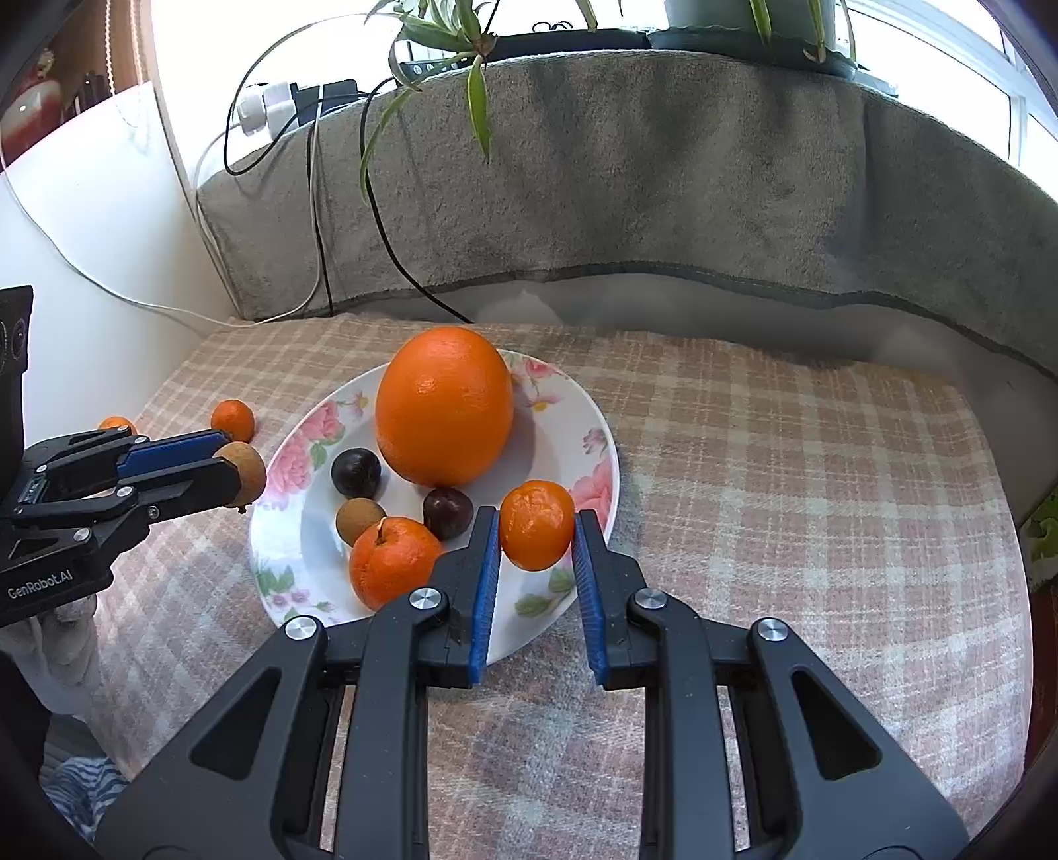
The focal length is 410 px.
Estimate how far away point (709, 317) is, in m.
0.27
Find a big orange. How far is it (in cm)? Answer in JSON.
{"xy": [444, 414], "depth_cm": 16.1}
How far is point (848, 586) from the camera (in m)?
0.13
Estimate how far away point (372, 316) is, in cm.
36.2
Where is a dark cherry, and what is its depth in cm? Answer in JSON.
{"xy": [448, 513], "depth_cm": 16.5}
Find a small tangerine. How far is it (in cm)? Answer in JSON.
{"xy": [537, 534], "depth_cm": 10.9}
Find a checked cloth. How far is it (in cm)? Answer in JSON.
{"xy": [793, 463], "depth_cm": 18.1}
